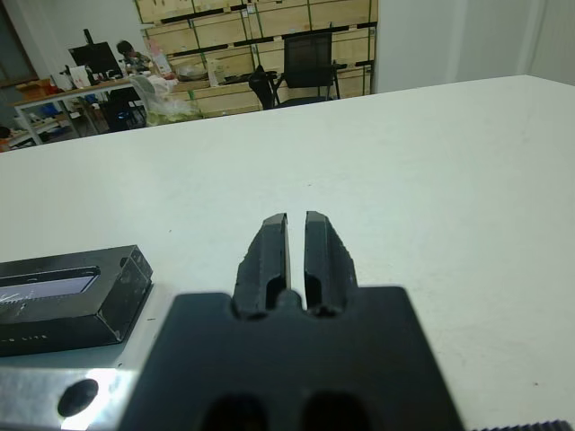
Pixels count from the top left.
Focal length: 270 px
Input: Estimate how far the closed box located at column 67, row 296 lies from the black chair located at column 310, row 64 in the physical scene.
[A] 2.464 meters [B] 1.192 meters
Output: [A]
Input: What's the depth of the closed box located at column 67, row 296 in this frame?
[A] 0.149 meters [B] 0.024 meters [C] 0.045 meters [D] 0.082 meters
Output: [A]
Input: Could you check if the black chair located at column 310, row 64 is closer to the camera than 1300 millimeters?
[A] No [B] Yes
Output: [A]
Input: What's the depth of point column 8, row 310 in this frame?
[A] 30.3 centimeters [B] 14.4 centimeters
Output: [B]
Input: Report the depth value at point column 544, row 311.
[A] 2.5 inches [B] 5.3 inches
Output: [B]
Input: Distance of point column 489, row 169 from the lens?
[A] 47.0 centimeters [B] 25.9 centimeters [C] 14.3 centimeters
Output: [B]
